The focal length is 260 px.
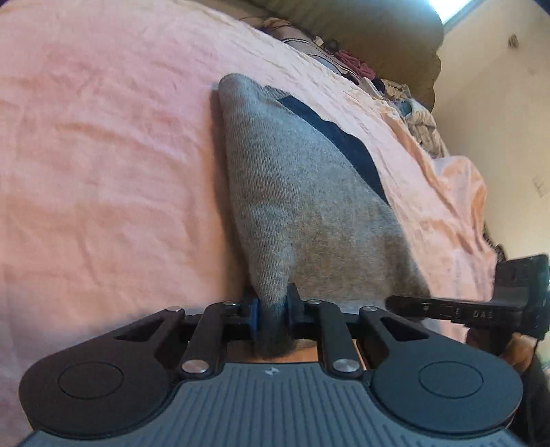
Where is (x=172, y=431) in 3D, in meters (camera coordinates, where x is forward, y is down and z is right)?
(0.037, 0.040, -0.020)

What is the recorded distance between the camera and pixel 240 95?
0.713 ft

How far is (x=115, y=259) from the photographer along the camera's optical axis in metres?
0.12

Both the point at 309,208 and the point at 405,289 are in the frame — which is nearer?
the point at 309,208

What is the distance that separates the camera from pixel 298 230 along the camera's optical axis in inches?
6.34

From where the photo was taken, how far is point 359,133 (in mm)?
457

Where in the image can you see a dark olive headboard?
(378, 34)

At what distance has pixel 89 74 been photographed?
160mm

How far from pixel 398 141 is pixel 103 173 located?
0.70 meters

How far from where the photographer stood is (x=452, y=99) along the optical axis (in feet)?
5.74

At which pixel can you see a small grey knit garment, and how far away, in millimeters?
(303,193), 178 millimeters

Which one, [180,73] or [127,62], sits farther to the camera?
[180,73]

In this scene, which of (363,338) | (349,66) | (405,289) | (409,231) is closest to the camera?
(363,338)

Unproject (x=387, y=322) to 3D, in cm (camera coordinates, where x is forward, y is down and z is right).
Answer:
(8.4, 3.4, 4.3)

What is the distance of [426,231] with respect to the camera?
39.5 centimetres

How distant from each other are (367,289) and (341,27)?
1.54 m

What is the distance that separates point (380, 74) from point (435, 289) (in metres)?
1.72

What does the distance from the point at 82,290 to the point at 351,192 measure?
219 millimetres

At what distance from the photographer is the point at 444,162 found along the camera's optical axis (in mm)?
743

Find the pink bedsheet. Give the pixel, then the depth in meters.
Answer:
(103, 155), 0.141 meters
